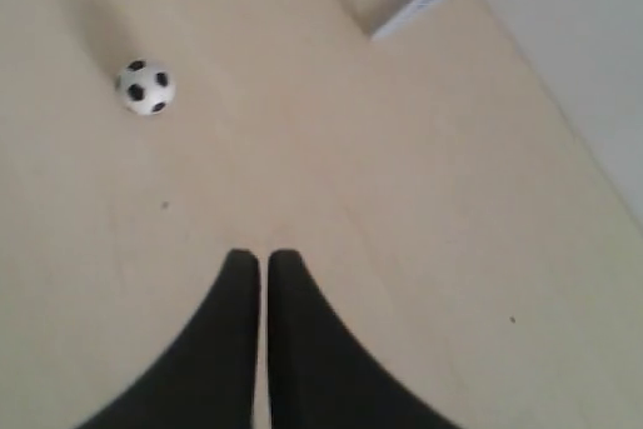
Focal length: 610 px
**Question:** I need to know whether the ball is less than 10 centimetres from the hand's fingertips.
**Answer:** no

